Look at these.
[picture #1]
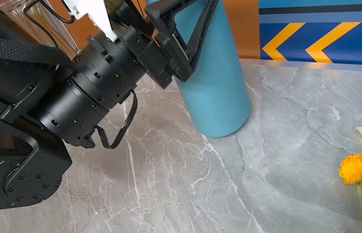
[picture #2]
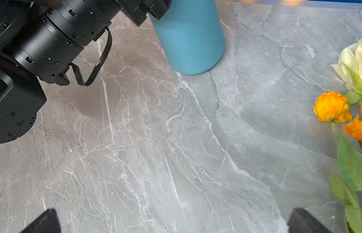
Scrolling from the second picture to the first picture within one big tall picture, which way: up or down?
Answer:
up
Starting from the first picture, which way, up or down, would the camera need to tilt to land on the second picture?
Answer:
down
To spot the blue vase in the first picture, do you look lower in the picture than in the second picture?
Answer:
yes
